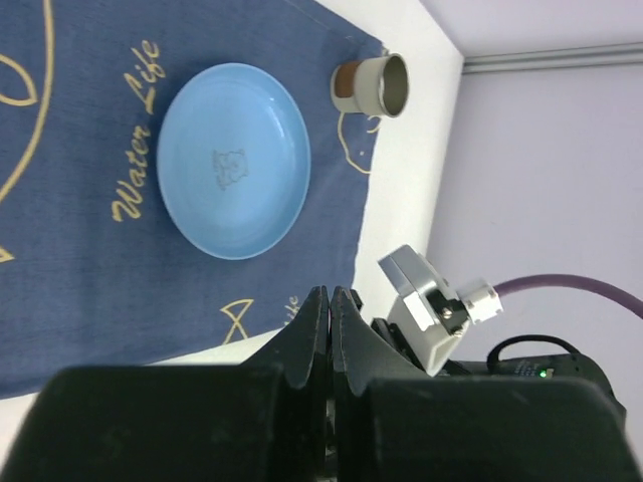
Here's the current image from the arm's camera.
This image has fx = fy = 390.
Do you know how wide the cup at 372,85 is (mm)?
roughly 69 millimetres
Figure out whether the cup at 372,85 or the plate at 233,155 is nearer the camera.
The plate is closer.
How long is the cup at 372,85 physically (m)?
0.105 metres, roughly.
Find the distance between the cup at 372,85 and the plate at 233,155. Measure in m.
roughly 0.200 metres
